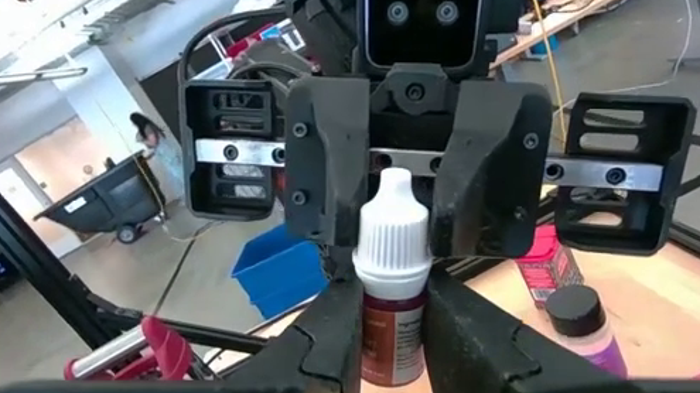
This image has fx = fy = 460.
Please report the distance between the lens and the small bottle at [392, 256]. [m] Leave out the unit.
0.10
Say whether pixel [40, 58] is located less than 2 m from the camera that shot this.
No
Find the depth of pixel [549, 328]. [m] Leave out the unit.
0.53
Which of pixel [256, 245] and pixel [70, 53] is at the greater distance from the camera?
pixel [70, 53]
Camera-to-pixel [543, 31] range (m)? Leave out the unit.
2.12
